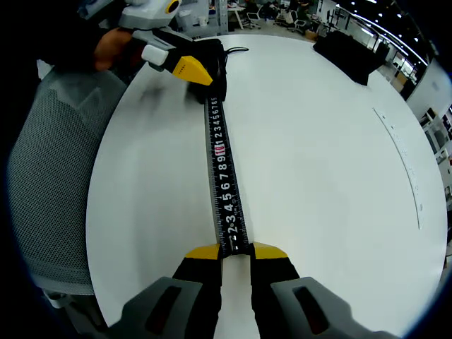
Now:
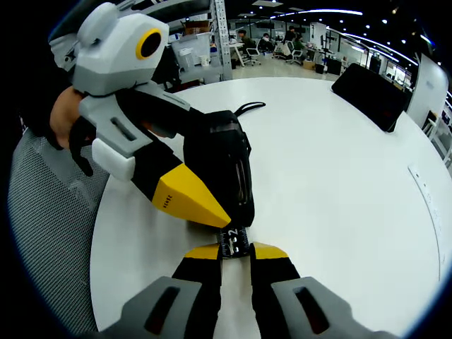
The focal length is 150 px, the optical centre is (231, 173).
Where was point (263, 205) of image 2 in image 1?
[237, 94]
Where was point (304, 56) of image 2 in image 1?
[307, 26]
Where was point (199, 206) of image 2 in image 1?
[198, 70]
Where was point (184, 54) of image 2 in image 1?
[183, 15]
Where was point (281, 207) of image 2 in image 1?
[249, 96]
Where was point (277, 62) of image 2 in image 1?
[278, 29]
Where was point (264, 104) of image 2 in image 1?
[247, 49]
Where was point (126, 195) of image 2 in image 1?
[139, 102]
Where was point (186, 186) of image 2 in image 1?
[193, 61]
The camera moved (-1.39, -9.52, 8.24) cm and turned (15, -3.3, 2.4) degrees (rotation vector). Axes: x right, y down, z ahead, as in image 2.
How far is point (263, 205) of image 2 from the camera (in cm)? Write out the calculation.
Match in image 1: (237, 94)
Lens distortion: too large to triangulate
Depth ≈ 14.6 cm
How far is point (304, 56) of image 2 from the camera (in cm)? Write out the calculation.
Match in image 1: (307, 26)
Lens distortion: too large to triangulate
Depth ≈ 319.9 cm
